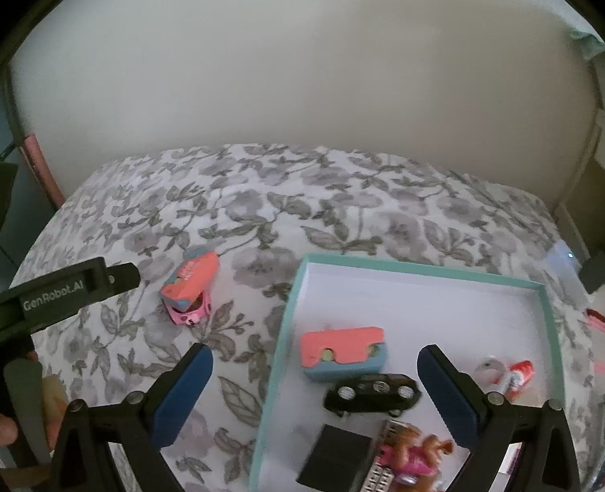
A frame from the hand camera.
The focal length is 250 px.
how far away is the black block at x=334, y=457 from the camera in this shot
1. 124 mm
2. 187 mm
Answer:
1
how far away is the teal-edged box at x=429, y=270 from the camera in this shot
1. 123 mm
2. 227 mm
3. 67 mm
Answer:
2
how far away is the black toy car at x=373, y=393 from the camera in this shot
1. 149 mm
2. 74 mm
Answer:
1
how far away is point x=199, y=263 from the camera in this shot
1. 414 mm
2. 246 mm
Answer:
2
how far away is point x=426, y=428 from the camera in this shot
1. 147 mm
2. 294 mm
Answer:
1
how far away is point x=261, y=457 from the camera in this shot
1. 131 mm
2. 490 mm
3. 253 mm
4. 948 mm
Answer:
1
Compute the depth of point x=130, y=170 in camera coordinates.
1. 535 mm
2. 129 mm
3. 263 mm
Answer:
1
